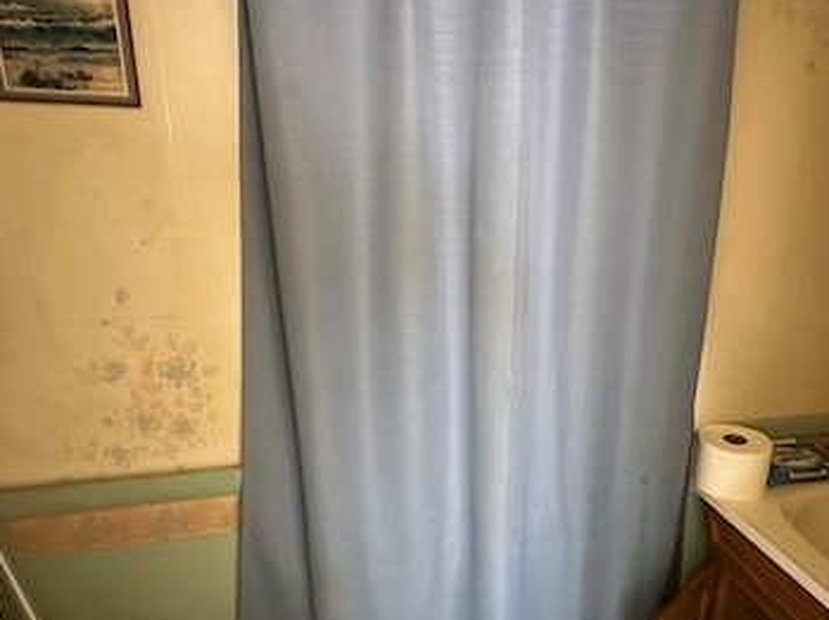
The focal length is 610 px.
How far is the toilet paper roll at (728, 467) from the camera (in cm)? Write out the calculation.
Edges: (694, 462), (771, 462)
Actual size ≈ 15.9 cm
Size in pixels = 771 − 694 = 77 px
Depth = focal length × actual size / size in pixels = 610 × 15.9 / 77 = 126.0 cm
